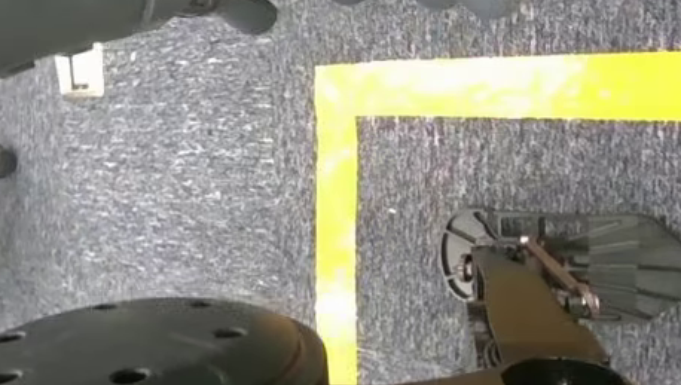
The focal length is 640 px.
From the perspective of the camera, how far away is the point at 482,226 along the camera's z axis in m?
0.662

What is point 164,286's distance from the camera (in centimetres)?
101.9

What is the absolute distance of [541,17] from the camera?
2.021 feet

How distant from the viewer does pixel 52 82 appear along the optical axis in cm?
112.6

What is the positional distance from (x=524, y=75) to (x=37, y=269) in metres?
0.994

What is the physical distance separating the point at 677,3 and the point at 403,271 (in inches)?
15.52

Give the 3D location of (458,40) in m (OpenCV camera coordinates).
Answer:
(0.125, -0.160, 0.672)

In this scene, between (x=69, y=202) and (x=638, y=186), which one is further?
(x=69, y=202)

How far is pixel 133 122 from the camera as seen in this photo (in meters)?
1.014

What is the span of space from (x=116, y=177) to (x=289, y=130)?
1.243ft

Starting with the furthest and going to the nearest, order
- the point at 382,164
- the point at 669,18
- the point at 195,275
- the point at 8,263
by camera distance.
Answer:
1. the point at 8,263
2. the point at 195,275
3. the point at 382,164
4. the point at 669,18

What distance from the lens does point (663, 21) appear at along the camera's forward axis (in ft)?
1.814

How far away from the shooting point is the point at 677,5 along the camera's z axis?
1.788 ft

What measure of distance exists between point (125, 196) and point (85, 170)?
110 mm

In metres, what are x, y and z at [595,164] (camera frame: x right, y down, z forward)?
(0.242, -0.027, 0.602)

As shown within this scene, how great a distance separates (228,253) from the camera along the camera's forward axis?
0.924 meters

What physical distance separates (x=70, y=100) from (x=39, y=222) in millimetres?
258

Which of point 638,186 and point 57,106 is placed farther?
point 57,106

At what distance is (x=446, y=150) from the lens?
2.283ft

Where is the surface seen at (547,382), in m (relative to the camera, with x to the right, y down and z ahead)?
(0.090, 0.083, 0.276)

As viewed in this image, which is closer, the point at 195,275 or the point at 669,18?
the point at 669,18

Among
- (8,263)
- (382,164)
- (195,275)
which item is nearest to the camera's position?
(382,164)

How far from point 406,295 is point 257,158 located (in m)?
0.276
